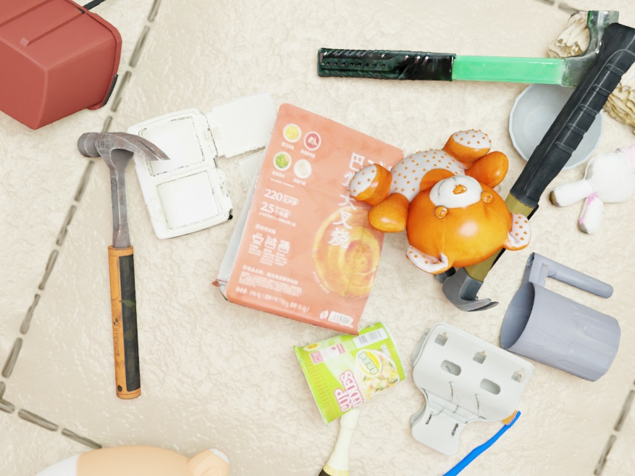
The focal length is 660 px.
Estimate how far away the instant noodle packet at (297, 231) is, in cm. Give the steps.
Endpoints: (352, 128), (281, 316)
True size ≈ 22.3 cm
Apparent size = √((352 - 281)² + (316 - 128)²) = 201 px
Depth = focal length × true size / apparent size = 660 × 22.3 / 201 = 73.2 cm
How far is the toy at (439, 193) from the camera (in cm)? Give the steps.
Endpoints: (367, 216), (507, 168)
True size ≈ 15.2 cm
Apparent size = √((507 - 367)² + (216 - 168)²) = 148 px
Depth = focal length × true size / apparent size = 660 × 15.2 / 148 = 67.8 cm
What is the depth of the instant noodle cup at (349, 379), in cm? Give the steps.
Endpoints: (308, 386), (396, 349)
True size ≈ 10.9 cm
Apparent size = √((396 - 308)² + (386 - 349)²) = 95 px
Depth = focal length × true size / apparent size = 660 × 10.9 / 95 = 75.7 cm
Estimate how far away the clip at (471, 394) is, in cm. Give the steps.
Endpoints: (483, 340), (432, 448)
True size ≈ 14.1 cm
Apparent size = √((483 - 432)² + (448 - 340)²) = 119 px
Depth = focal length × true size / apparent size = 660 × 14.1 / 119 = 78.2 cm
